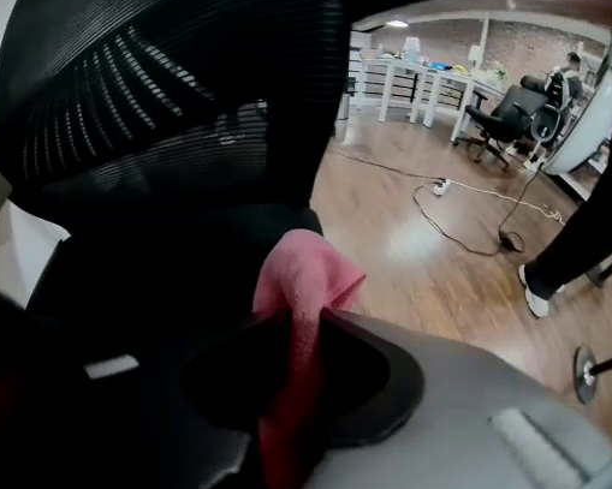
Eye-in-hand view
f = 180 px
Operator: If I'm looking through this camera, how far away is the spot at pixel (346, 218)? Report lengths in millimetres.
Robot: 828 mm
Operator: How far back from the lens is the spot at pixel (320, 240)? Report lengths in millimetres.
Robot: 128 mm
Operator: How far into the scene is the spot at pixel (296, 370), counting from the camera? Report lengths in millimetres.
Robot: 95 mm
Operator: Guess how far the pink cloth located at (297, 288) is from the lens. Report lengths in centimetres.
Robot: 11.0 cm
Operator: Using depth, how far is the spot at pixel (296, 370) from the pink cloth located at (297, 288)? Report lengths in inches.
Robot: 1.9 in
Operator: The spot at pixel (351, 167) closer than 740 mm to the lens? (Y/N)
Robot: N
